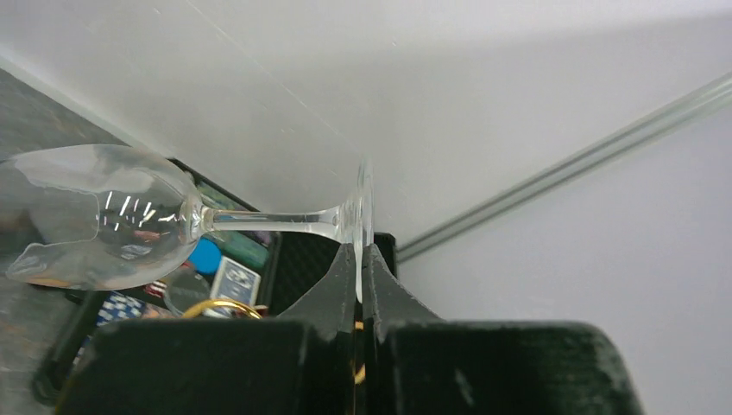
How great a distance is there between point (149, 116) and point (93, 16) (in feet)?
0.471

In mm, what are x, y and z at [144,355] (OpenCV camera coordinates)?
(-19, 13, 32)

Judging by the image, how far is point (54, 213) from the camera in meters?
0.155

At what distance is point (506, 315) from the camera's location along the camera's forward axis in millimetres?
585

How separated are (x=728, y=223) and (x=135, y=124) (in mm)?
825

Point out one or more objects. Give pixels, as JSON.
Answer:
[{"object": "clear wine glass", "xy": [104, 220]}]

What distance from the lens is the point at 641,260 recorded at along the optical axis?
0.494 metres

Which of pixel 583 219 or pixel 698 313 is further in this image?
pixel 583 219

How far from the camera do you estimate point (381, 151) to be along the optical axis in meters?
0.627

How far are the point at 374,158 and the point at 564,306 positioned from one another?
367 mm

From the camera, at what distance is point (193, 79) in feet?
1.744

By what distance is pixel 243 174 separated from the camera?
0.655 metres

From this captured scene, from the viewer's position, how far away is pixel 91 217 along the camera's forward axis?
0.156 metres

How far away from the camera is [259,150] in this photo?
2.039ft

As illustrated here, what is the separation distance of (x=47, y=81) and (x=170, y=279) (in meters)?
0.338

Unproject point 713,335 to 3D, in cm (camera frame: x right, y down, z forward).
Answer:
(38.5, 13.9, 40.9)

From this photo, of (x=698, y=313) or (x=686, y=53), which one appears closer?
(x=698, y=313)

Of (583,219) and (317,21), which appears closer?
(317,21)
